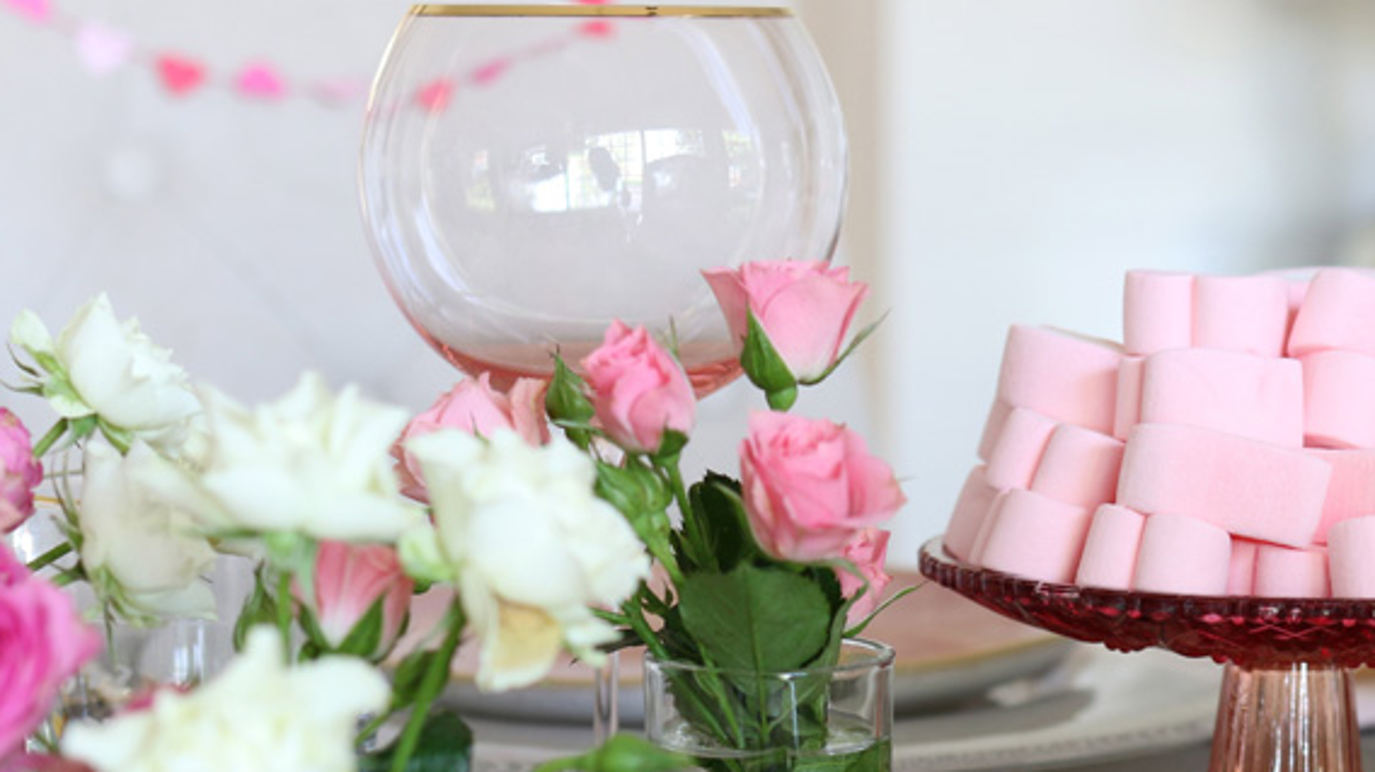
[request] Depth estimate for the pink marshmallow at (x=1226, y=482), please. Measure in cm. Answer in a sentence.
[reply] I'd say 79.2 cm.
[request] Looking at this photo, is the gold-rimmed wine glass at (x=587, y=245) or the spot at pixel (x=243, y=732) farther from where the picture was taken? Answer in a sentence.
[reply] My answer is the gold-rimmed wine glass at (x=587, y=245).
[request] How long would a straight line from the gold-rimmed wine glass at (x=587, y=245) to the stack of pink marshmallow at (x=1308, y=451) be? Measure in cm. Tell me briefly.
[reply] 17.0 cm
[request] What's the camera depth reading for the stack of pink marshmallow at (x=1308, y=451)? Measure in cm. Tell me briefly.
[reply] 79.7 cm, roughly.
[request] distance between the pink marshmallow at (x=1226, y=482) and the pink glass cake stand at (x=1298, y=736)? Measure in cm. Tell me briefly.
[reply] roughly 8.0 cm
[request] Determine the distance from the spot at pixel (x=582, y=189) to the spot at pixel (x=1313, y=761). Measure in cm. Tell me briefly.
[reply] Roughly 21.0 cm.
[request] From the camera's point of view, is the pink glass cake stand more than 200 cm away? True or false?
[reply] False
